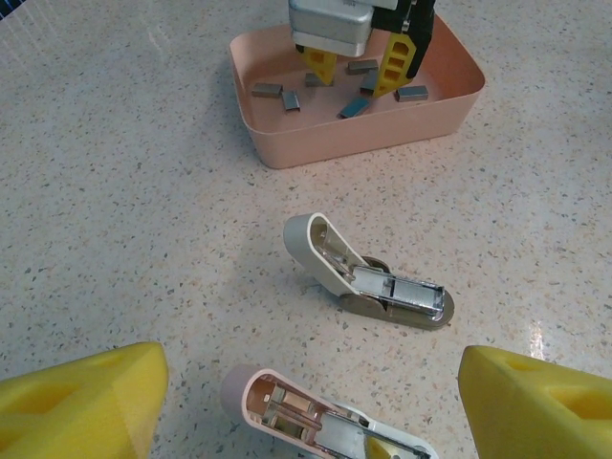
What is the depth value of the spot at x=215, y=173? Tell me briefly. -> It's about 29.3 cm away.
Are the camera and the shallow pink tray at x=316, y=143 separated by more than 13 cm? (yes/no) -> Yes
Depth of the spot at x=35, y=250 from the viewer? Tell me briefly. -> It's about 26.3 cm away.
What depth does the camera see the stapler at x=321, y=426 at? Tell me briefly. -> Somewhere near 17.5 cm.
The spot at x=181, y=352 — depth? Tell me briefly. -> The spot at x=181, y=352 sits about 21.9 cm away.
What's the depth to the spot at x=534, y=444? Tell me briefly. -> Around 6.4 cm.
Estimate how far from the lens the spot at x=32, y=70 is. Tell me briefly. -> 38.3 cm or so.
